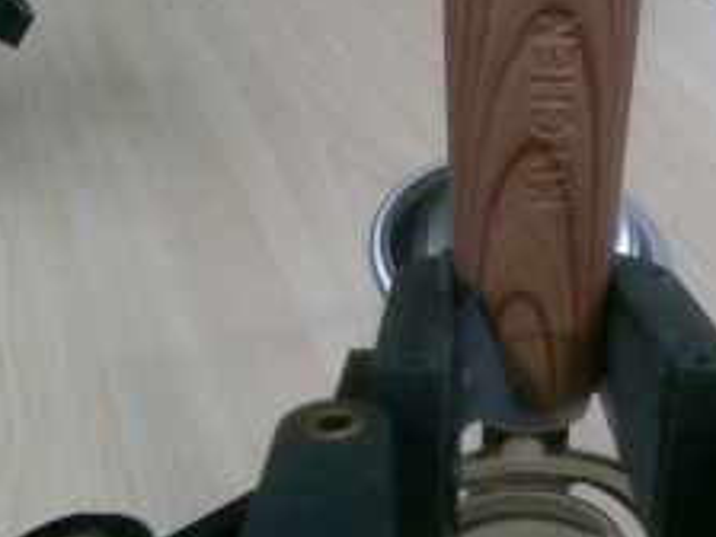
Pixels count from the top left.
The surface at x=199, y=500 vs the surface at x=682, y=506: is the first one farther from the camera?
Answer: yep
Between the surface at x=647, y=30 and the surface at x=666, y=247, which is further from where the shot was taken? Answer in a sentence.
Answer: The surface at x=647, y=30 sits farther back.
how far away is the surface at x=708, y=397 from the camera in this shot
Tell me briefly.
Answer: Maybe 6.7 centimetres.
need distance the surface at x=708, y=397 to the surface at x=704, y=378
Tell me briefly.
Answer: Straight line: 0.2 centimetres.
